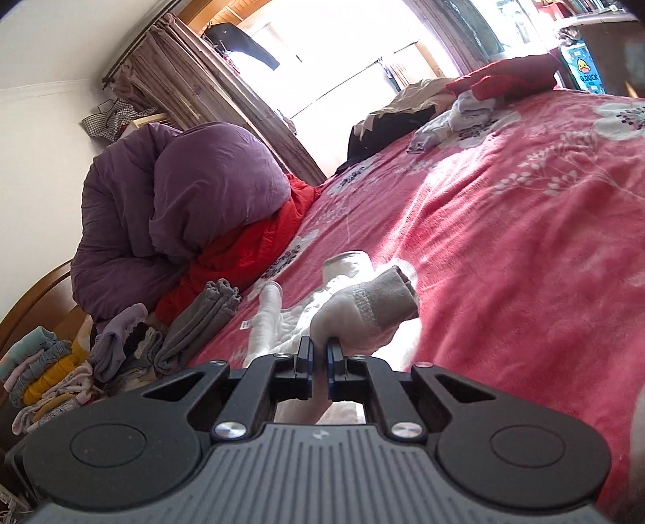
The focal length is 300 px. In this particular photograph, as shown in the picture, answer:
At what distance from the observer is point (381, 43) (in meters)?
2.67

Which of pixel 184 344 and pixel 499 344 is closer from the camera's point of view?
pixel 499 344

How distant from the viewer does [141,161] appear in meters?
0.76

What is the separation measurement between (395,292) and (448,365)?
0.432 ft

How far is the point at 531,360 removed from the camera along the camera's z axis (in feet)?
0.58

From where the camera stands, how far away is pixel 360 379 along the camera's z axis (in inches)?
3.57

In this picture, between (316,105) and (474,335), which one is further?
(316,105)

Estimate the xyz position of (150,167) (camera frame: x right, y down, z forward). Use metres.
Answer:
(-0.510, -0.317, 0.776)

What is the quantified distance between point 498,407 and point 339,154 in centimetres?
362.5

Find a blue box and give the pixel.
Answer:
(585, 73)

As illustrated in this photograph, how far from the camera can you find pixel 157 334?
659mm

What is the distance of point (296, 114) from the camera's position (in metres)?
3.24

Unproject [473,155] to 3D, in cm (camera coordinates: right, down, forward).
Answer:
(29.3, -22.0, 48.1)

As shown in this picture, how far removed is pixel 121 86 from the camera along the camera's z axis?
1.87 meters

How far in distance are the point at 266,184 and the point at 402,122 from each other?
1.874 ft

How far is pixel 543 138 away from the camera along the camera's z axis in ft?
1.16

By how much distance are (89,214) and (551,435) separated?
1112 millimetres

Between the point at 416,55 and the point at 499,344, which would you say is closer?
the point at 499,344
